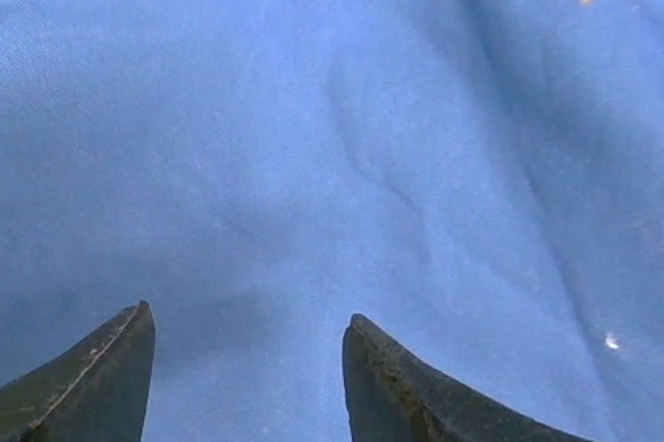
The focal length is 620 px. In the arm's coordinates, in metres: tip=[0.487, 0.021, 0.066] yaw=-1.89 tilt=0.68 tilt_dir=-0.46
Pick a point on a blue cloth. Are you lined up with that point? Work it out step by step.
Blue cloth: pixel (265, 100)
Going straight down, the gripper lands at: (231, 281)
Offset right in the image ≈ 0.010 m
Offset up in the image ≈ 0.055 m
Image right, in the arm's axes = (cos(yaw), sin(yaw)) = (cos(-1.89), sin(-1.89)) = (-0.314, -0.949)
Image up, in the arm's axes = (-sin(yaw), cos(yaw)) = (0.949, -0.314)
Move = offset right × image right + offset up × image up = 0.010 × (-0.314, -0.949) + 0.055 × (0.949, -0.314) = (0.049, -0.027) m
Target = tip + move = (0.487, 0.021) + (0.049, -0.027) = (0.536, -0.006) m
Length of the move = √(0.049² + (-0.027)²) = 0.056 m
Lined up (within 0.02 m)? 0.056 ≥ 0.02, so no
